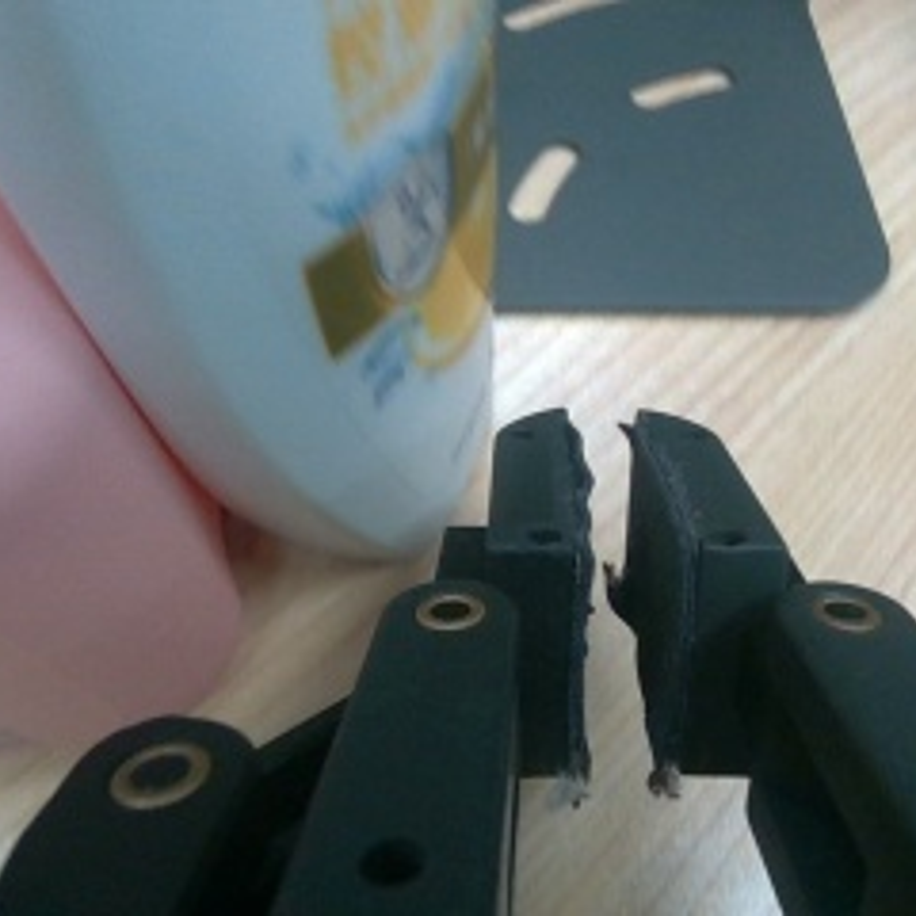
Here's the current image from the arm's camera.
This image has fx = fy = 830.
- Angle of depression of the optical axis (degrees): 59°
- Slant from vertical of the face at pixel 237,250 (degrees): 2°
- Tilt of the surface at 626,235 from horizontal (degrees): 2°
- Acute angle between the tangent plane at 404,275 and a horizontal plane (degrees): 87°
